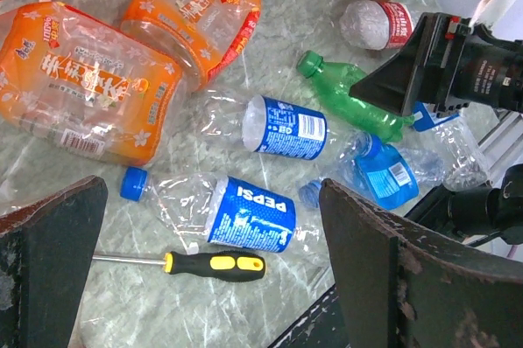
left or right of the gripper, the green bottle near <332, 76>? right
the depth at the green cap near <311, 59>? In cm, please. It's about 45.2 cm away.
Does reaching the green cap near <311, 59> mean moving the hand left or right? I'd say right.
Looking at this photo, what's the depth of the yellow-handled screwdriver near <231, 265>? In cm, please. 36.0 cm, roughly.
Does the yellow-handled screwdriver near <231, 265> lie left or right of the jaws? For the yellow-handled screwdriver near <231, 265>, it's right.
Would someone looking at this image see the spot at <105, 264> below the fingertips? Yes.
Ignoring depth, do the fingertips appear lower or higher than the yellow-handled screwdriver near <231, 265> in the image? In the image, the fingertips appear higher than the yellow-handled screwdriver near <231, 265>.
